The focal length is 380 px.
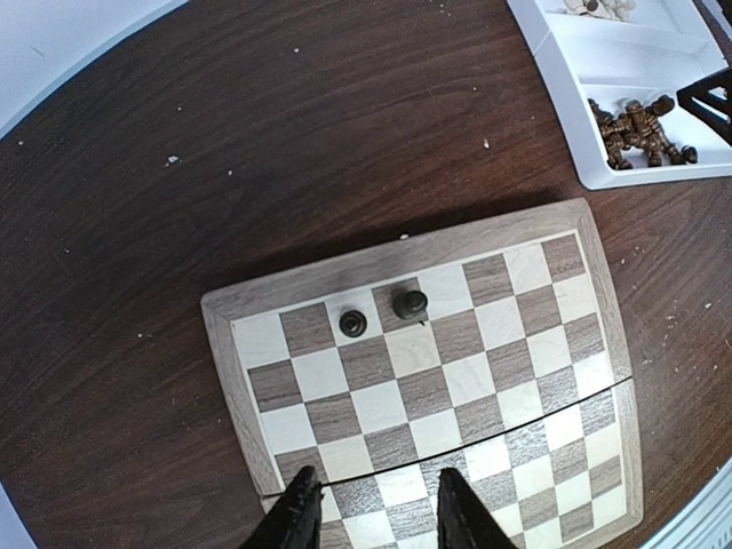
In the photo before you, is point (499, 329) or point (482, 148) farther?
point (482, 148)

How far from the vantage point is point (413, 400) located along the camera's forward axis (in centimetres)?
24.0

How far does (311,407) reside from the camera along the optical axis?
0.237 m

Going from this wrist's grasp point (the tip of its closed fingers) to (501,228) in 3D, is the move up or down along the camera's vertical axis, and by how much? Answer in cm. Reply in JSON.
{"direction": "up", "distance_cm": 9.2}

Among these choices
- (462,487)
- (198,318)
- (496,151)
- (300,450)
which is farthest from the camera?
(496,151)

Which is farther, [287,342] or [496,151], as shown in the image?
[496,151]

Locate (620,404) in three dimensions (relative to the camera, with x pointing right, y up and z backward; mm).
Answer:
(186, -91, -245)

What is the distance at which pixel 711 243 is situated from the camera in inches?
11.36

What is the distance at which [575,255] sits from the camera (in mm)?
253

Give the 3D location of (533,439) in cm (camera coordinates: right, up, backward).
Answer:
(11.0, -10.8, -24.1)

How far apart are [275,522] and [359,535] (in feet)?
0.681

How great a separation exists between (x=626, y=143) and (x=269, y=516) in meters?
0.362

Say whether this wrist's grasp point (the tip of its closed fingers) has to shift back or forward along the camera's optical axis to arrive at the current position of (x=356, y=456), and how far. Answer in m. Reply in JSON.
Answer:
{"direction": "forward", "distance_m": 0.142}

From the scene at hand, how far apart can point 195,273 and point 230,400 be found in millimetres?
98

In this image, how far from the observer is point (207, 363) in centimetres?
26.0

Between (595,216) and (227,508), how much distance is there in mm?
379

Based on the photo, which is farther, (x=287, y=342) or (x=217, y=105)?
(x=217, y=105)

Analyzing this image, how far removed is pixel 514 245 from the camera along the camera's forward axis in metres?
0.252

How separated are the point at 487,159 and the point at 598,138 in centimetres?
9.0

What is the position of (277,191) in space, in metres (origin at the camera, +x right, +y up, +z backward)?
(-0.073, 0.069, -0.272)

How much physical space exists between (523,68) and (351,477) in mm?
359

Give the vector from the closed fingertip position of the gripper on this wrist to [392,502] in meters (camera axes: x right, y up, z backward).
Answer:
(0.010, -0.094, -0.140)

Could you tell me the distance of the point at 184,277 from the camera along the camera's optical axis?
0.264m

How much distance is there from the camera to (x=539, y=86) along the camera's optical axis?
0.291 m

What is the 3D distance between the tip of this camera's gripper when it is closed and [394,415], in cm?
14.9

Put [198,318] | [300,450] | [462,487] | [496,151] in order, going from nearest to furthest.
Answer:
[462,487]
[300,450]
[198,318]
[496,151]

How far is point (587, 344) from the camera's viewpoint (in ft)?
0.813
